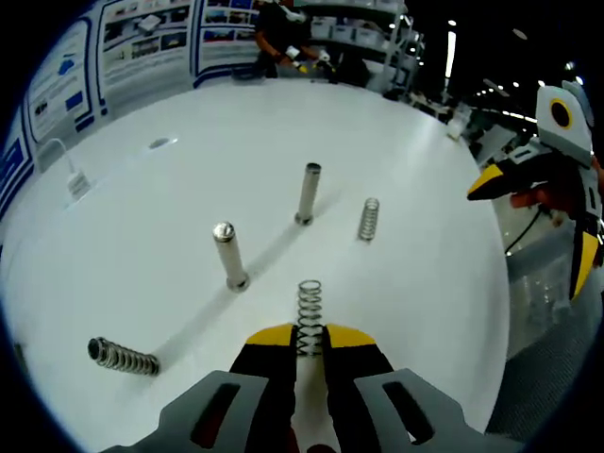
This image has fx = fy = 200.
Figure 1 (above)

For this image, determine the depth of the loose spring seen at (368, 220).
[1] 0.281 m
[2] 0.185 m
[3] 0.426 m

2

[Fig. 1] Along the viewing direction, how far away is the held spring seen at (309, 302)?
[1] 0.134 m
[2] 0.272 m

1

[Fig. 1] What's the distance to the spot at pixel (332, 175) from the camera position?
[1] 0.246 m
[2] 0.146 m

1

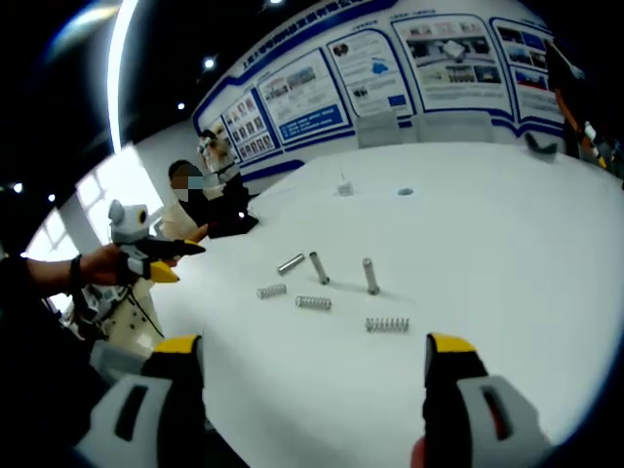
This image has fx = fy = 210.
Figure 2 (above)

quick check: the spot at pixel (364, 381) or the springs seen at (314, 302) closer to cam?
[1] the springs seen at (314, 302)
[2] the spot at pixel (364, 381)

2

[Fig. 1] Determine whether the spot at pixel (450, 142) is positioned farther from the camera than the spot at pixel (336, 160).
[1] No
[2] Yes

2

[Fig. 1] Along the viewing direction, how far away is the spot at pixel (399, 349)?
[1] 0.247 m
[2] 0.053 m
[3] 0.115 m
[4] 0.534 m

3

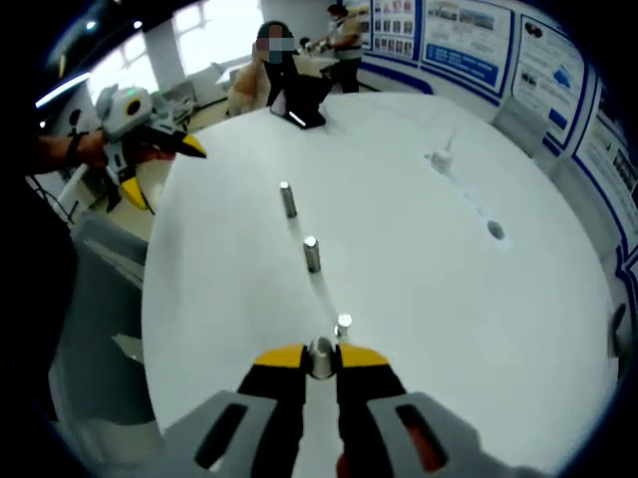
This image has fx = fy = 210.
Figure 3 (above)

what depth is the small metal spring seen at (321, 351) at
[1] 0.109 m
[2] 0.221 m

1

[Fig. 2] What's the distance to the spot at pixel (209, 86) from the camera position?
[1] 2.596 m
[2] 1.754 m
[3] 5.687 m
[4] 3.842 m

1

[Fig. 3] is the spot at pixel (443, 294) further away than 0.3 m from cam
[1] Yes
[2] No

2

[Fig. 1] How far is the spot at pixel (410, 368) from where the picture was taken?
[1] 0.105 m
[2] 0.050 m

1

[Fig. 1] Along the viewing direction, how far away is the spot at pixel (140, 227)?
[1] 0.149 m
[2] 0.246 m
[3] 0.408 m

1

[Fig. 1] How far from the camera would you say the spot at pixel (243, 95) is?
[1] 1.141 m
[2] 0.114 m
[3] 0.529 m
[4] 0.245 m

3

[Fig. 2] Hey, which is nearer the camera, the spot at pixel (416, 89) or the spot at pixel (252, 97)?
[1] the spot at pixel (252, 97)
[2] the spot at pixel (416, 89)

2

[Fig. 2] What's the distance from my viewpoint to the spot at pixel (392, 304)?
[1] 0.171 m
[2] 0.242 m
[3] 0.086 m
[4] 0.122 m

2

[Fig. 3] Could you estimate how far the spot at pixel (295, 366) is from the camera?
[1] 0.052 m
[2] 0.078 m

2

